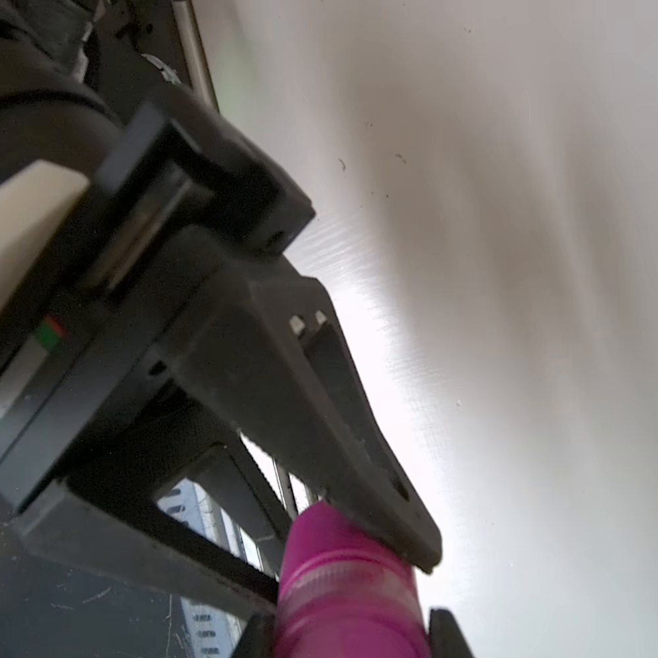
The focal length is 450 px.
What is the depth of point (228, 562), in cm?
11.5
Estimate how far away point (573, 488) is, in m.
0.220
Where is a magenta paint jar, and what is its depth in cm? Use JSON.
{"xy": [352, 647], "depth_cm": 8.6}
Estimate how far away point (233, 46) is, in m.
0.273
